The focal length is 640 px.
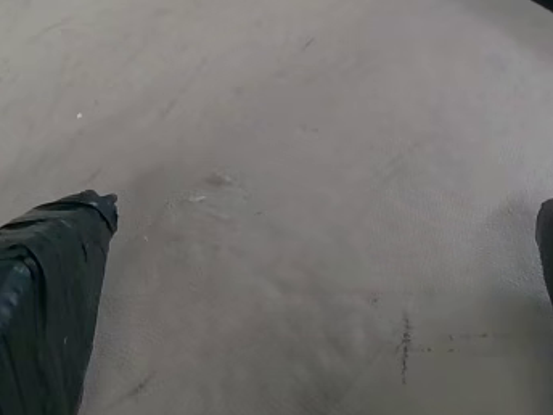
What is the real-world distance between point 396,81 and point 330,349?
66 millimetres

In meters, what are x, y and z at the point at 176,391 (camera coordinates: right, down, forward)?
(-0.015, 0.027, 0.094)

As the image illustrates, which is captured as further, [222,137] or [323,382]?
[222,137]

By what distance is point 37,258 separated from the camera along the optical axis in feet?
0.24

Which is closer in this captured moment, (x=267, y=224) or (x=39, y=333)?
(x=39, y=333)

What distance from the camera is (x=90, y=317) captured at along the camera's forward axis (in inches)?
3.85

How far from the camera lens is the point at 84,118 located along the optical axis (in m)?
0.13

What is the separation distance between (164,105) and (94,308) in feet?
0.17

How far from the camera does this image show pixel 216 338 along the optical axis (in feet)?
0.33

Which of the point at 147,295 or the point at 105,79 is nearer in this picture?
the point at 147,295

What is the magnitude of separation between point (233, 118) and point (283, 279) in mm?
41

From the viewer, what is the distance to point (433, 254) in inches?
4.29

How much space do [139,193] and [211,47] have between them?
0.05 meters

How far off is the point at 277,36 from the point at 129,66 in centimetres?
3.6

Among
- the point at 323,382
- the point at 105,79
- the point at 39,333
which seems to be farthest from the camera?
the point at 105,79

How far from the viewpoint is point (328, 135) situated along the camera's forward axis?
5.03 inches

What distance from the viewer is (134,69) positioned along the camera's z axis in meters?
0.14

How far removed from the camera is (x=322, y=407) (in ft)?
0.30

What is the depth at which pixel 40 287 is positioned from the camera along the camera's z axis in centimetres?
7.3

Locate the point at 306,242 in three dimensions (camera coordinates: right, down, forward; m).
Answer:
(0.005, 0.006, 0.112)

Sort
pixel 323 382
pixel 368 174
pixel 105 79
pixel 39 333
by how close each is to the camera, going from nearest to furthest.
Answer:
pixel 39 333
pixel 323 382
pixel 368 174
pixel 105 79

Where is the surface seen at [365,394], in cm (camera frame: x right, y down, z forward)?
(1.3, 2.7, 9.3)

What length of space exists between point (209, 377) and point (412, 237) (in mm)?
42
